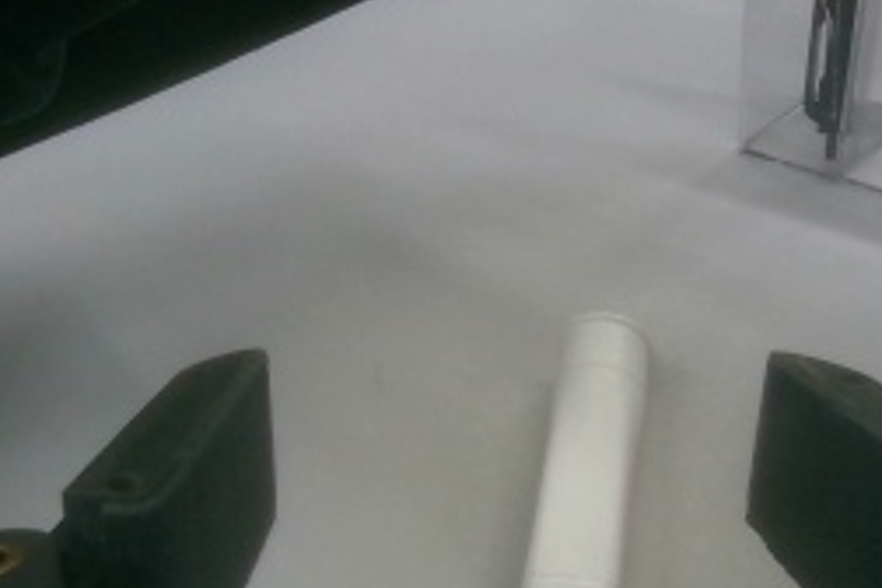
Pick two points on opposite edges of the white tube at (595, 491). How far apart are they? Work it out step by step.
Actual size ≈ 1.8 cm
Edges: (545, 485), (628, 496)
Size in pixels = √((628 - 545)² + (496 - 485)²) = 84 px
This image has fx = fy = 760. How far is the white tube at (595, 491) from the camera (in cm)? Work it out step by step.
Depth = focal length · actual size / size in pixels = 760 · 1.8 / 84 = 16.3 cm
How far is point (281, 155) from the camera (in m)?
0.370
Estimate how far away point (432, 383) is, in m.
0.233
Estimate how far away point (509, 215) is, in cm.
29.5
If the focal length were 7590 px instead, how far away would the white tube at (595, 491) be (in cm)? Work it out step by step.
Depth = focal length · actual size / size in pixels = 7590 · 1.8 / 84 = 162.6 cm
